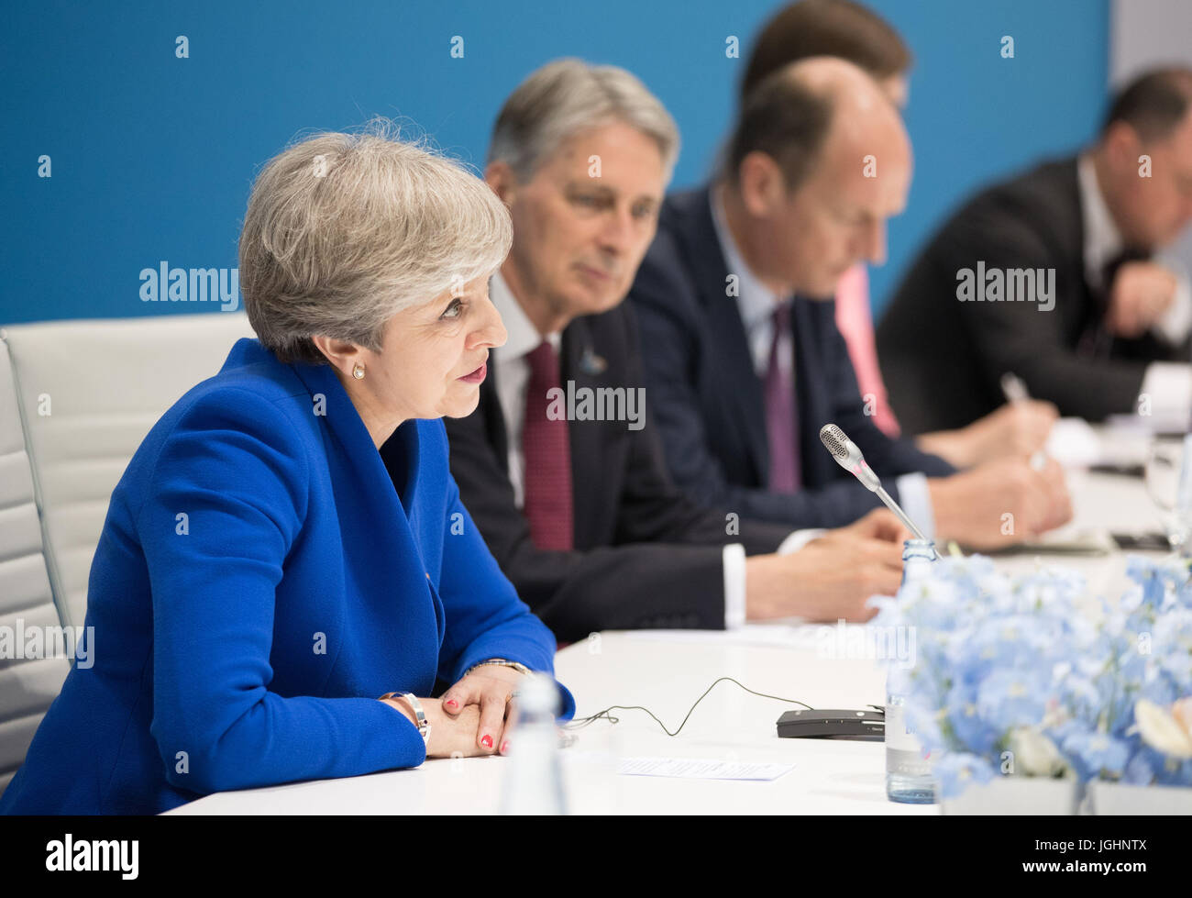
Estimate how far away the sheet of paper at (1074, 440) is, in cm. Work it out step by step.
Edge pixels: (1046, 445), (1101, 445)
Actual span across the line of sight ~ 7.6 cm
Apparent span = 1101 - 1046 = 55 px
Focal length ~ 3120 px
Depth = focal length * actual span / apparent span = 3120 * 7.6 / 55 = 431.1 cm
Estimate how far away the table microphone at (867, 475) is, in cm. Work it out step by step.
Edge pixels: (821, 428), (927, 539)
Actual span across the line of sight ~ 14.4 cm
Apparent span = sqrt((927 - 821)**2 + (539 - 428)**2) = 153 px
Depth = focal length * actual span / apparent span = 3120 * 14.4 / 153 = 293.6 cm
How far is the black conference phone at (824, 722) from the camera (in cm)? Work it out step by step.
Edge pixels: (776, 724), (884, 724)
Actual span across the line of sight ~ 10.2 cm
Apparent span = 884 - 776 = 108 px
Depth = focal length * actual span / apparent span = 3120 * 10.2 / 108 = 294.7 cm
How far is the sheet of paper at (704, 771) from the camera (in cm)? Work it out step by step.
Edge pixels: (619, 765), (786, 773)
Actual span across the line of sight ~ 15.3 cm
Apparent span = sqrt((786 - 619)**2 + (773 - 765)**2) = 167 px
Depth = focal length * actual span / apparent span = 3120 * 15.3 / 167 = 285.8 cm
